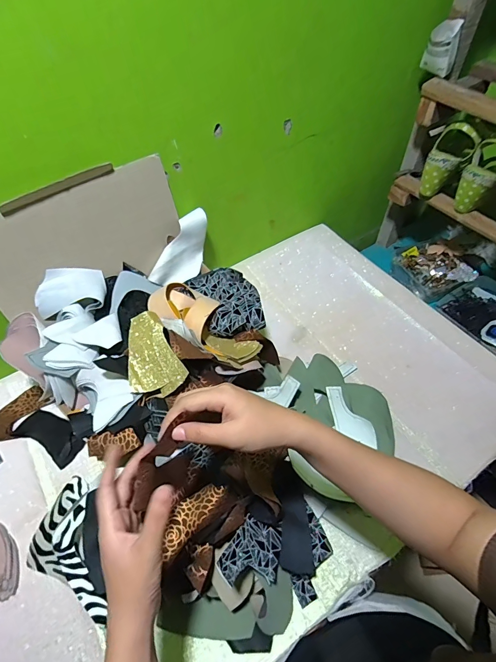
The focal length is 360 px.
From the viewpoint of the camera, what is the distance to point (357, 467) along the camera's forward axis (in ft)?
1.10

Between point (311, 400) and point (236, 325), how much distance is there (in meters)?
0.19

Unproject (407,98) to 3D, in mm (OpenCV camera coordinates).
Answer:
(343, -498, 770)

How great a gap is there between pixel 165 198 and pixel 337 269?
40.7 centimetres

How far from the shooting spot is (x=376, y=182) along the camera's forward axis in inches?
36.55

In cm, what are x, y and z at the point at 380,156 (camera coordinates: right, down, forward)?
(31.6, -41.5, 85.7)

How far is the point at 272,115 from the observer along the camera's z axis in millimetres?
625

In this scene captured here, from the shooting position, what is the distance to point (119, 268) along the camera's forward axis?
61.5 cm

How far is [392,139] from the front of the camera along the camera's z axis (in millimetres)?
833

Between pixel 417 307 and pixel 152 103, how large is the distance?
1.951 feet

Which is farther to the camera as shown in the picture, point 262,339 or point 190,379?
point 262,339

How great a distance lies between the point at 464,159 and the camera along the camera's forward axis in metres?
0.74

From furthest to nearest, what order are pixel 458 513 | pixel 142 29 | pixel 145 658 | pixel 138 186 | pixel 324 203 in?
pixel 324 203 > pixel 138 186 > pixel 142 29 > pixel 458 513 > pixel 145 658

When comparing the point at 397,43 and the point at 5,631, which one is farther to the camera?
the point at 397,43

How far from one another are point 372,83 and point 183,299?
0.56 meters

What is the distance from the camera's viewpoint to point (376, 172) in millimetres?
896

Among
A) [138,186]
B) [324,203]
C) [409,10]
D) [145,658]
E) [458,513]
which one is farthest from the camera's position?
[324,203]

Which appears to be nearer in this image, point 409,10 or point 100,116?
point 100,116

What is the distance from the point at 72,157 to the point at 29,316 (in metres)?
0.24

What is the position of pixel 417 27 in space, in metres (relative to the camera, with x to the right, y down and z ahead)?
(0.308, -0.551, 0.654)

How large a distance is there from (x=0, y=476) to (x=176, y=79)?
649mm

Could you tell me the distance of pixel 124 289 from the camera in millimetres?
606

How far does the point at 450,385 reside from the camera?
637 mm
